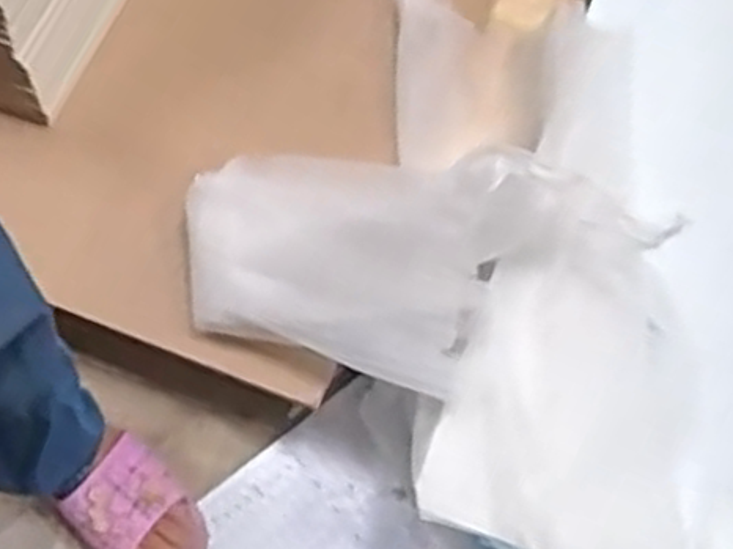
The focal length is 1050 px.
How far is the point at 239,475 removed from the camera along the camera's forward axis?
3.427 ft

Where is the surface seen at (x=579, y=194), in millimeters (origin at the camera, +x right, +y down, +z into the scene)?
(183, -69, 907)

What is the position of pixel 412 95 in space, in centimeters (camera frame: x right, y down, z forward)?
(4.9, -18.9, 109.9)

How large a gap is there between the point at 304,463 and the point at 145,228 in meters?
0.278

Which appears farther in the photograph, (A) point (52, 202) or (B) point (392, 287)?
(A) point (52, 202)

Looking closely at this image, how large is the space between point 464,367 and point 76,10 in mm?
497

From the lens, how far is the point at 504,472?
33.83 inches

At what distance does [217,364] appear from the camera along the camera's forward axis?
0.959 m

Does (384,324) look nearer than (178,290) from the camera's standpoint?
Yes

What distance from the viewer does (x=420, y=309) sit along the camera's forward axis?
2.881ft

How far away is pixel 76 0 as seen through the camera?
977mm

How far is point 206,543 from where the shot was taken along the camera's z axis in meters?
1.004

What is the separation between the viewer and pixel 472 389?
0.879 meters

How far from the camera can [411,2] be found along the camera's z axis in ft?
3.656

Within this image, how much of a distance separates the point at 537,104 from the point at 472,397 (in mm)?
347

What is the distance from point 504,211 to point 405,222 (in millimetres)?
88

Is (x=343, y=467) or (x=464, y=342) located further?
(x=343, y=467)

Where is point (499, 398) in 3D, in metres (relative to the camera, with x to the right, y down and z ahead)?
(0.109, 0.102, 0.878)

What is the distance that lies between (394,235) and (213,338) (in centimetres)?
21.1

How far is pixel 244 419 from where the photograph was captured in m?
1.064

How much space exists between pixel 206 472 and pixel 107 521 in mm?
122
